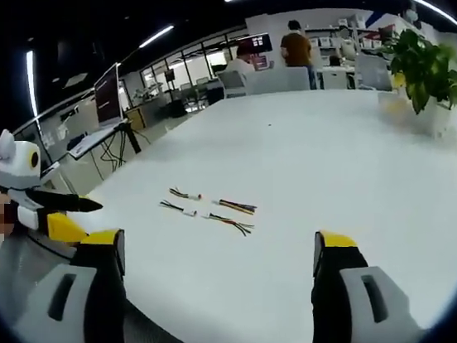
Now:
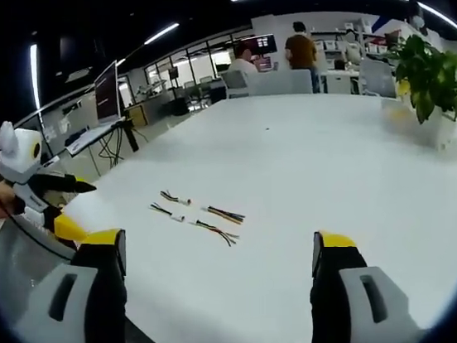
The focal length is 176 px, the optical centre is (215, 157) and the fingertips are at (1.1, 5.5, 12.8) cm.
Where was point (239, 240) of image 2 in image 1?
[254, 229]
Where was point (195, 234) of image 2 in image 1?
[208, 227]
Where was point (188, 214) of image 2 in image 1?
[200, 208]
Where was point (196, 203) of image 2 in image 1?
[207, 197]
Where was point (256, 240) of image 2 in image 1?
[269, 229]
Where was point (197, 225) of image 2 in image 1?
[210, 219]
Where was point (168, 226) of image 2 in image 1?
[180, 222]
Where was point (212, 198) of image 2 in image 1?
[222, 192]
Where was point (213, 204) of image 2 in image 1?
[223, 198]
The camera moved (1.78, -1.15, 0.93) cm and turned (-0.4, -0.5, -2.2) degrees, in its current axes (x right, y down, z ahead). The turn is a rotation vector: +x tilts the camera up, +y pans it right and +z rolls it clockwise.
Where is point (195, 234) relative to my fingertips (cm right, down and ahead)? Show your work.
In image 1: (208, 227)
Lens distortion: small
Corrected for the turn = (208, 227) rotated by (0.4, 0.5, 2.2) degrees = (207, 225)
Shift in x = 207 - 195 = 12 px
Pixels from centre = 207 - 215 = -8 px
Depth = (focal length * move right - pixels from centre * move ahead) / shift = (176 * 1.78 - (-8) * 0.93) / 12 = (313.28 - (-7.44)) / 12 = 320.72 / 12 = 26.7 cm
Right of the camera ≈ -3.2 cm
Down from the camera ≈ 12.5 cm
Offset = (right, down, depth) - fingertips = (-3.2, 12.5, 26.7) - (1.1, 5.5, 12.8) = (-4.3, 7.0, 13.9) cm
Between the fingers? no
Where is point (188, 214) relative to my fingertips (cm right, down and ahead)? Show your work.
In image 1: (200, 208)
Lens distortion: too large to triangulate
Depth by eye ≈ 30.2 cm
Right of the camera ≈ -4.9 cm
Down from the camera ≈ 10.2 cm
Offset = (right, down, depth) - fingertips = (-4.9, 10.2, 30.2) - (1.1, 5.5, 12.8) = (-6.0, 4.7, 17.4) cm
Between the fingers? no
